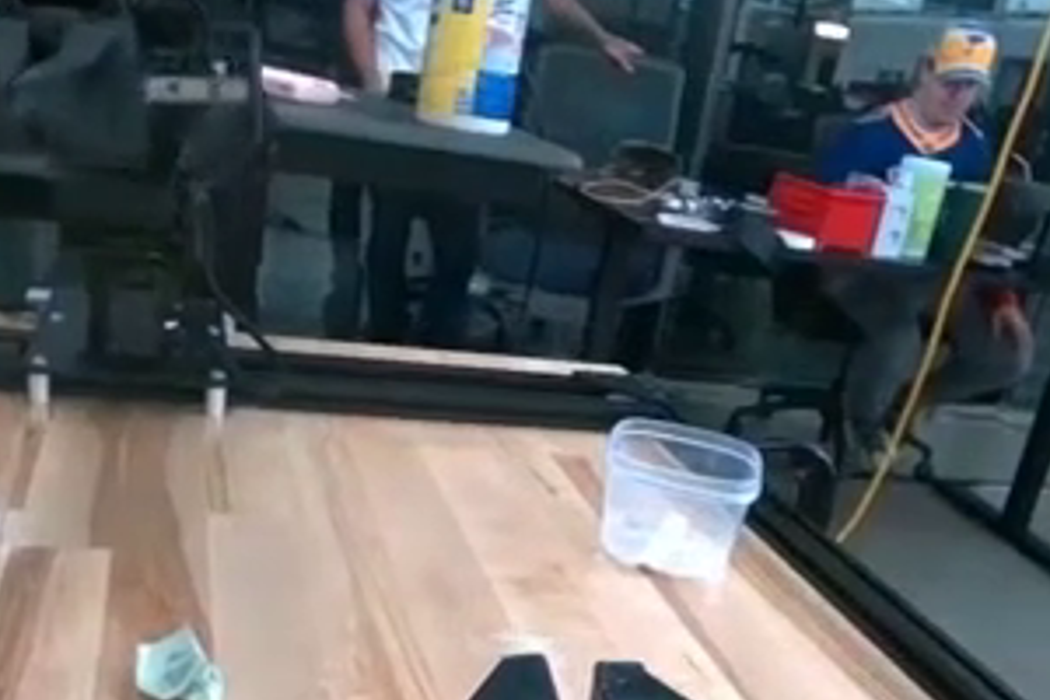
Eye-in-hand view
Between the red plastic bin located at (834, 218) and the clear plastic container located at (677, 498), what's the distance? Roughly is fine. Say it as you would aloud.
Ninety-four inches
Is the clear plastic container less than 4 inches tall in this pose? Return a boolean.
True
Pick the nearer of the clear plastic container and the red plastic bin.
The clear plastic container
